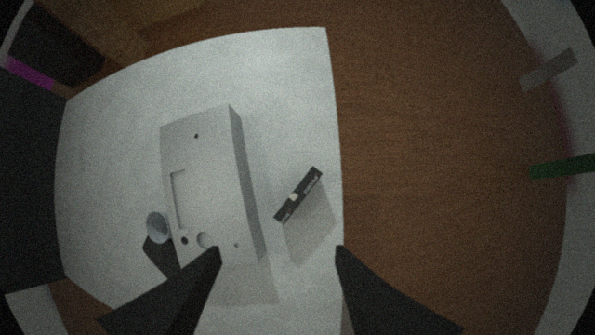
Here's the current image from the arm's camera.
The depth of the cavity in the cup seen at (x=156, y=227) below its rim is 5.1cm.
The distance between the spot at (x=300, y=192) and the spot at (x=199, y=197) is 13.6cm.
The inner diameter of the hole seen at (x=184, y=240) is 1.3cm.
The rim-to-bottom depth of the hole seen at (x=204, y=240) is 0.7cm.
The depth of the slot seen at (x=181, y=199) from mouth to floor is 0.5cm.
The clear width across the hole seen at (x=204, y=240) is 2.5cm.
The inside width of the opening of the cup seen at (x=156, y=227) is 5.0cm.
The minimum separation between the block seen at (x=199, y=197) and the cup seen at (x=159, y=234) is 1.0cm.
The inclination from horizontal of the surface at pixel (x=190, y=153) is 0 degrees.
